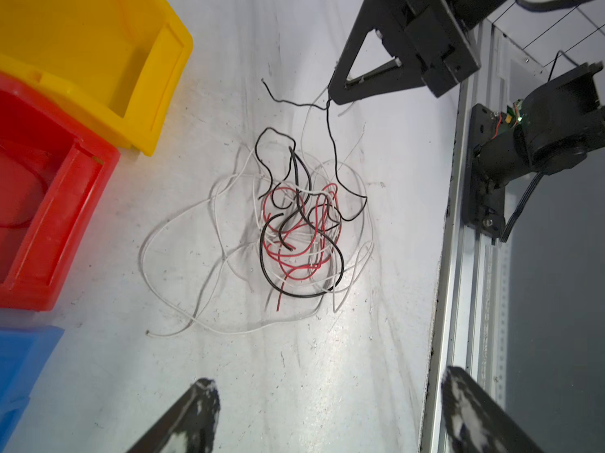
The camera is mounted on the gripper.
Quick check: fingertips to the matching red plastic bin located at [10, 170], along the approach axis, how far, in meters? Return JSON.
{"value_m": 0.143}
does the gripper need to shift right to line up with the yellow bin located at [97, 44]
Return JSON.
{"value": false}
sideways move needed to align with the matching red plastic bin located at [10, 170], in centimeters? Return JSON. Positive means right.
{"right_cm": -22.9}
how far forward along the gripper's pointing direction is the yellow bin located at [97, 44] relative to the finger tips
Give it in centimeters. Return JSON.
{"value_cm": 22.7}
